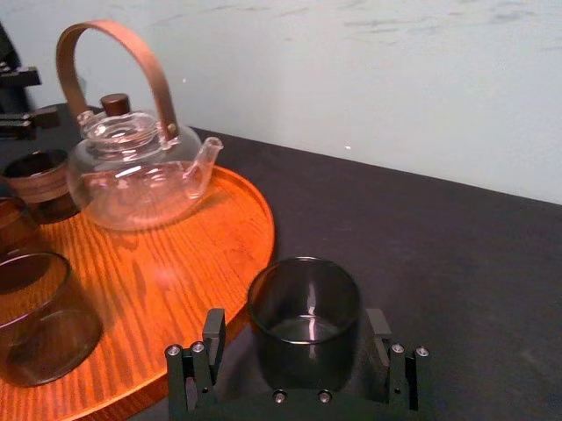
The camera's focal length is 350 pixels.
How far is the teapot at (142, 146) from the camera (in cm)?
31.6
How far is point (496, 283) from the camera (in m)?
0.270
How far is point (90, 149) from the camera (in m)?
0.339
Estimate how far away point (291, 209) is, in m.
0.377
